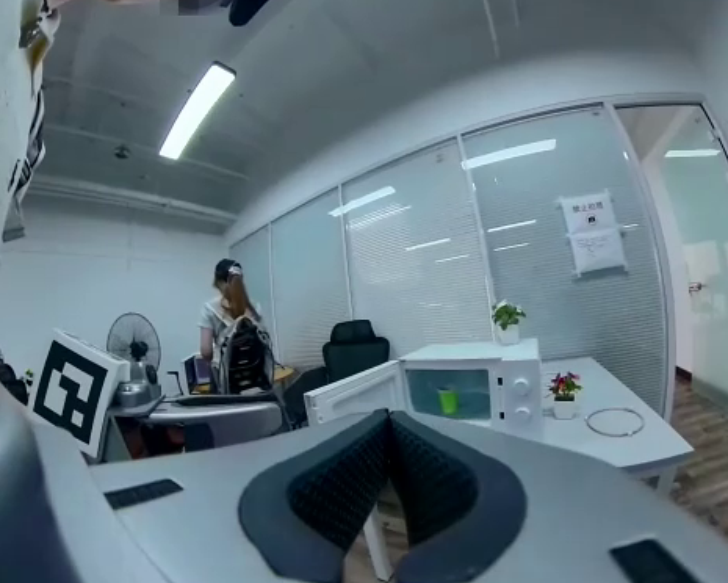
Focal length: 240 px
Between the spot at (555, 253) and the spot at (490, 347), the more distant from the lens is the spot at (555, 253).
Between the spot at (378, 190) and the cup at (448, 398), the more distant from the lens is the spot at (378, 190).
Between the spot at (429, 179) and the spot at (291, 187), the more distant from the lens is the spot at (291, 187).
